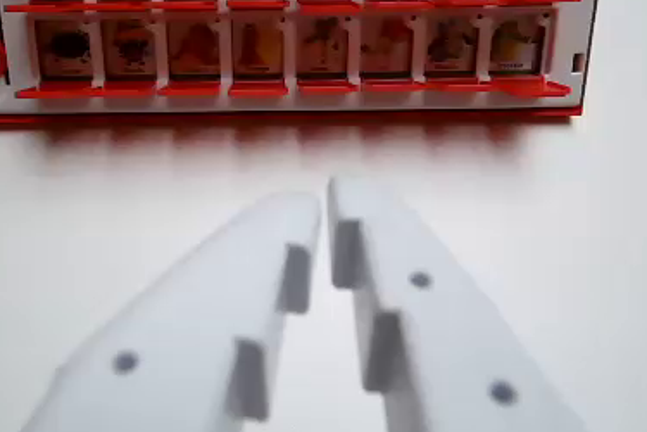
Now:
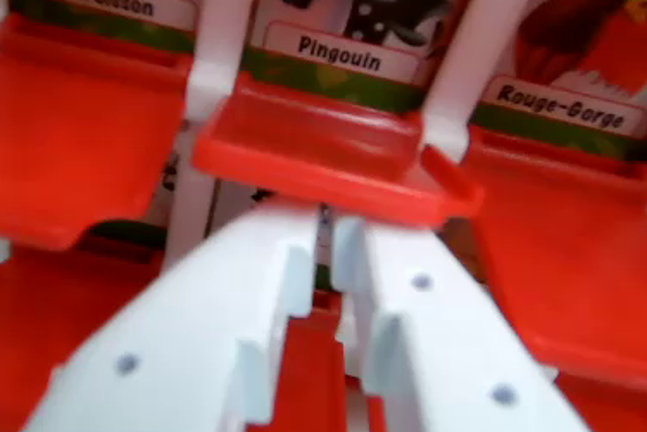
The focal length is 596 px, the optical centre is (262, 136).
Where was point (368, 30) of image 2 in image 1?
out of view
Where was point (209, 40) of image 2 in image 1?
out of view
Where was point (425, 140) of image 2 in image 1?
[152, 2]
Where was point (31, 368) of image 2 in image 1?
[52, 93]
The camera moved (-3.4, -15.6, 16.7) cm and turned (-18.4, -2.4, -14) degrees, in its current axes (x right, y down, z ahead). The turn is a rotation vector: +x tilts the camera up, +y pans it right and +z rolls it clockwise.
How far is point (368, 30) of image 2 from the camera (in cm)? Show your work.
Match in image 1: out of view, so can't triangulate
Depth by eye ≈ 7.8 cm
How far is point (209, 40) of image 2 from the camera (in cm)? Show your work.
Match in image 1: out of view, so can't triangulate
Depth by eye ≈ 7.6 cm
